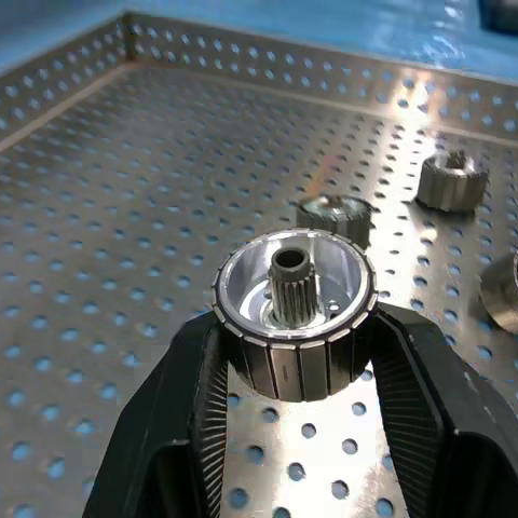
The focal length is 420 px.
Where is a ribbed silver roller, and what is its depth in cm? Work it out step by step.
Pixel: (342, 215)
Endpoints: (299, 202), (370, 226)
Apparent size = √((370 − 299)² + (226 − 202)²) = 75 px
Real size ≈ 4.0 cm
Distance = focal length × real size / apparent size = 420 × 4.0 / 75 = 22.4 cm
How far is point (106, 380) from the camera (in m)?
0.168
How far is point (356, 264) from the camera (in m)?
0.091
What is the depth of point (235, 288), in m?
0.095
